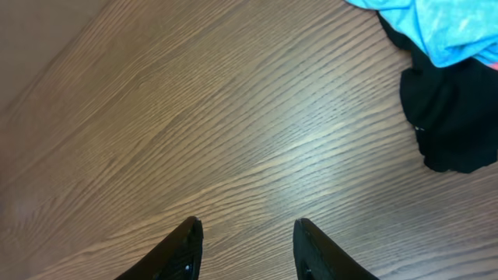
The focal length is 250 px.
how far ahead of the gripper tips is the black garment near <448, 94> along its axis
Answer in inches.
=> The black garment near <448, 94>: 6.0in.
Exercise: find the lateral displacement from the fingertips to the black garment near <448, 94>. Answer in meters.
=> I'd say 0.183m to the right.
